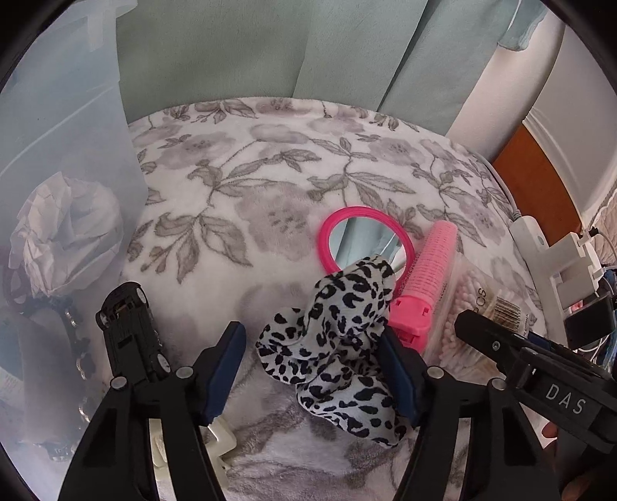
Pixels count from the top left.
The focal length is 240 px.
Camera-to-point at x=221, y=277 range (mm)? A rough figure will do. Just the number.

136

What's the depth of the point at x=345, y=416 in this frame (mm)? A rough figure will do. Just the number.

83

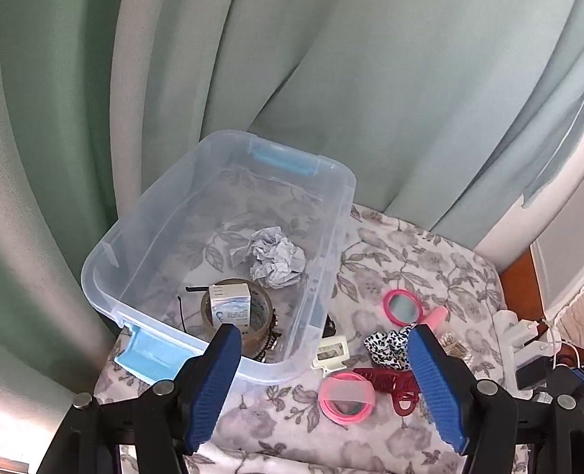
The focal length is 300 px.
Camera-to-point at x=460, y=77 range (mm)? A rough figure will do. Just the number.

343

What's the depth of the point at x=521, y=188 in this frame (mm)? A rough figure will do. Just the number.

438

